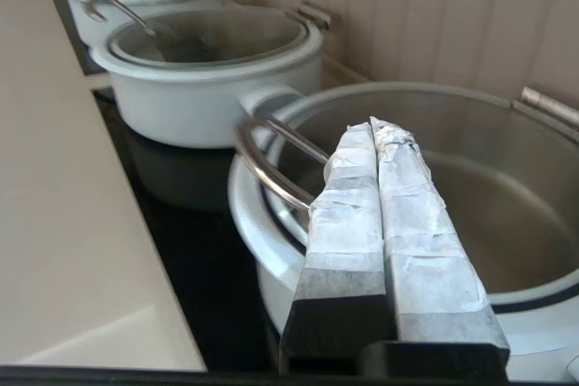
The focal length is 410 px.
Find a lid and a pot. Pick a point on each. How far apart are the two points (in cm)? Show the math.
Lid: pixel (523, 187), depth ≈ 44.8 cm
Pot: pixel (249, 68), depth ≈ 52.4 cm
Gap across the image ≈ 34.9 cm
Depth gap = 52.4 - 44.8 = 7.6 cm
Straight-line distance = √(gap across the image² + depth gap²) = √(34.9² + 7.6²) = 35.7 cm
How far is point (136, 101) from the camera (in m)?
0.552
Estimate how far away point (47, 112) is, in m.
0.665
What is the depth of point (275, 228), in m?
0.294
